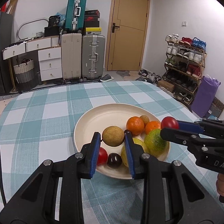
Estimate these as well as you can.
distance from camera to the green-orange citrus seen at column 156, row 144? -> 163 millimeters
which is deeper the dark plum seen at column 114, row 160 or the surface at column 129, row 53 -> the surface at column 129, row 53
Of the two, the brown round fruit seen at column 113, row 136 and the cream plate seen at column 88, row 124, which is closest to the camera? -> the brown round fruit
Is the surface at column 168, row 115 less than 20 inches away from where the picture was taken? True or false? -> true
